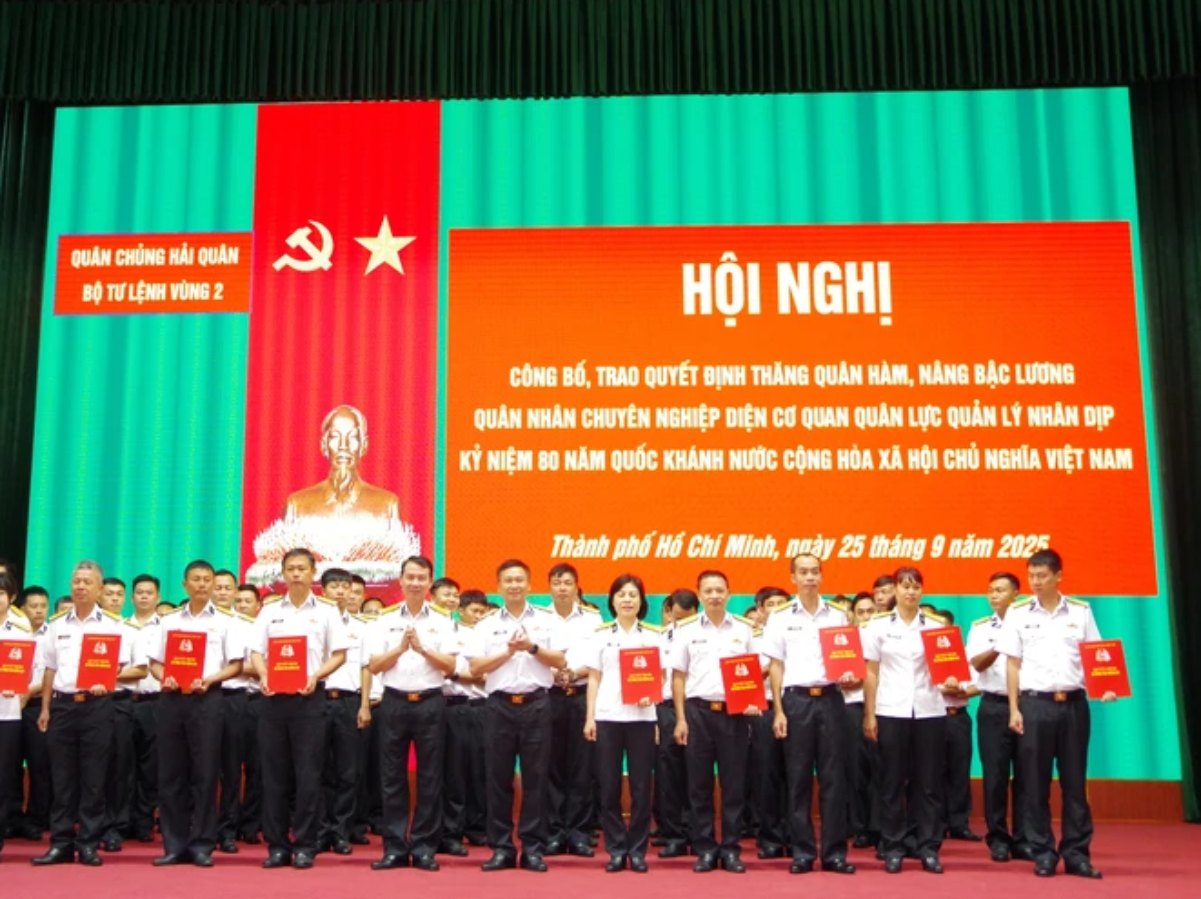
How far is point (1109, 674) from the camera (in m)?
7.792
